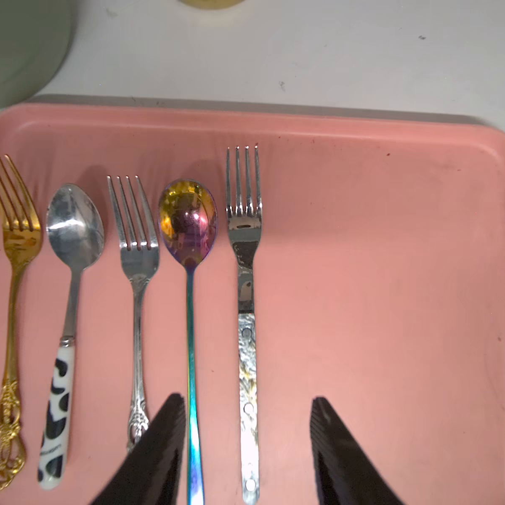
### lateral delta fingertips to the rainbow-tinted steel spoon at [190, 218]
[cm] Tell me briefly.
It comes to 3.9 centimetres to the left.

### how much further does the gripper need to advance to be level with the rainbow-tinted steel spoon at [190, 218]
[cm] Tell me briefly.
The rainbow-tinted steel spoon at [190, 218]: 10.9 centimetres.

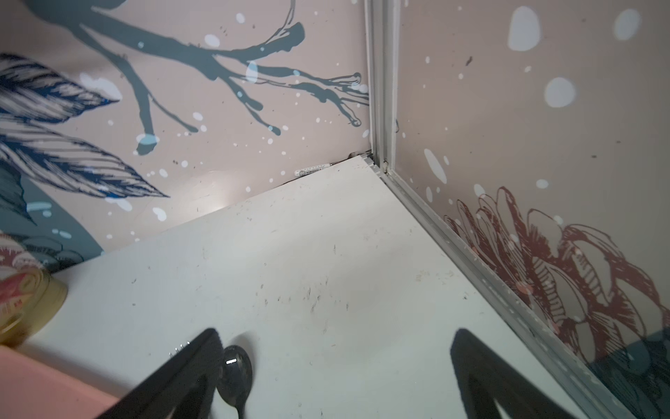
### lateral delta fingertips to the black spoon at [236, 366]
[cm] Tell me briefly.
It comes to 11.1 centimetres to the left.

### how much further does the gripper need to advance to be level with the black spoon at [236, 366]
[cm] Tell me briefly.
The black spoon at [236, 366]: 9.5 centimetres.

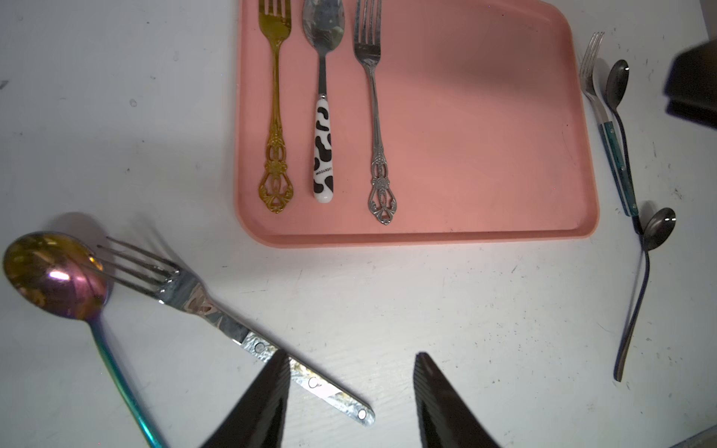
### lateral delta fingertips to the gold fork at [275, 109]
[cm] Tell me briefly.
It comes to 6.4 centimetres to the left.

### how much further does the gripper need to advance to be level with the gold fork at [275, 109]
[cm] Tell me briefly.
The gold fork at [275, 109]: 15.8 centimetres.

